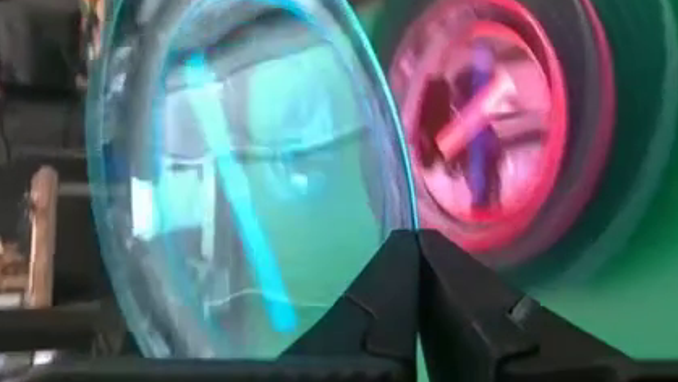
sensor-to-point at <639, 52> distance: 22.8 cm
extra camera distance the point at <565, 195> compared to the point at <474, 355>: 18.4 cm
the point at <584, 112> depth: 23.9 cm
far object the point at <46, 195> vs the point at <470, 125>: the point at <46, 195>
